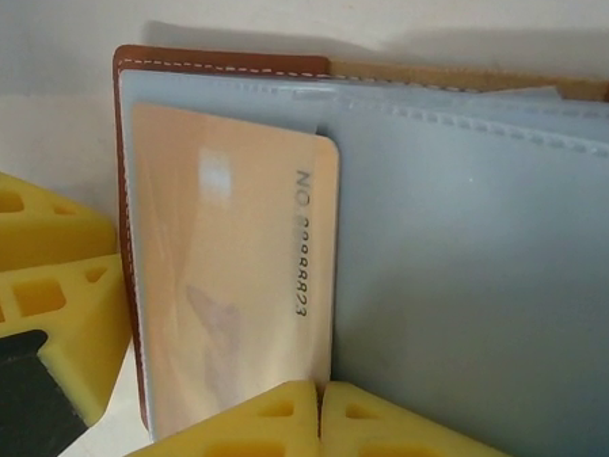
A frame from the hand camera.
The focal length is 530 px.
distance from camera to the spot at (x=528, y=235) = 6.4 cm
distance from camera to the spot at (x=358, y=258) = 8.2 cm
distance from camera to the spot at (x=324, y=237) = 8.5 cm
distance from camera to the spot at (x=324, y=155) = 8.1 cm
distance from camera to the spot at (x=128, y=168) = 12.0 cm
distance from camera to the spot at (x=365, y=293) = 8.3 cm
